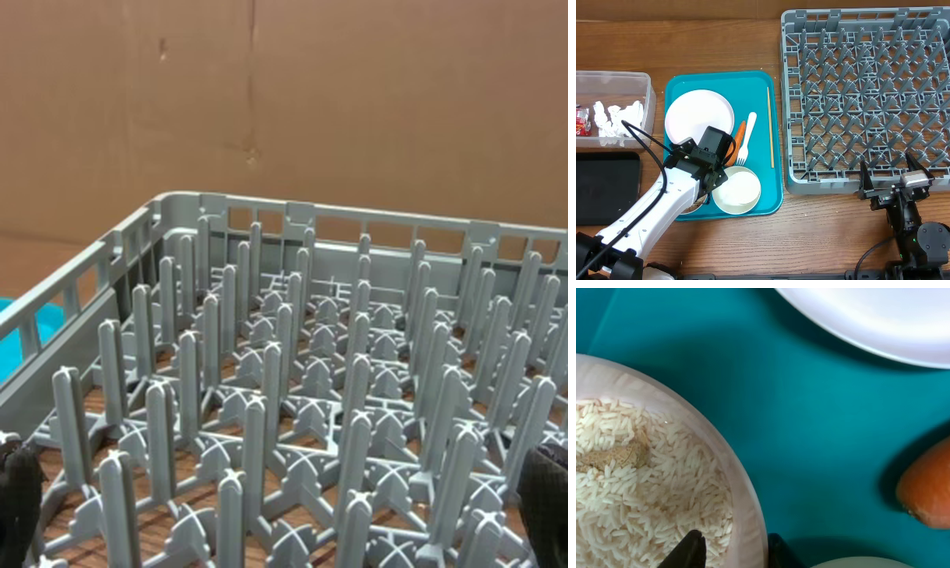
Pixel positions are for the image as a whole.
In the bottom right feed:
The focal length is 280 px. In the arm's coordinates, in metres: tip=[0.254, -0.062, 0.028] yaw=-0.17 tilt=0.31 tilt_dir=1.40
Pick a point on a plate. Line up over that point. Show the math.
Plate: pixel (907, 323)
Spot straight below the gripper: (732, 526)
Error right in the picture: about 0.068 m
Error up in the picture: about 0.080 m
Picture right, in the arm's axes = (cos(yaw), sin(yaw)) = (cos(-0.17), sin(-0.17)) = (0.986, -0.169)
Picture up, in the arm's axes = (-sin(yaw), cos(yaw)) = (0.169, 0.986)
Move = error right * picture right + error up * picture up = 0.068 * (0.986, -0.169) + 0.080 * (0.169, 0.986) = (0.081, 0.067) m
Goal = tip + move = (0.254, -0.062) + (0.081, 0.067) = (0.335, 0.005) m
Length of the move = sqrt(0.081^2 + 0.067^2) = 0.105 m
Already lined up (within 0.02 m)? 0.105 >= 0.02, so no
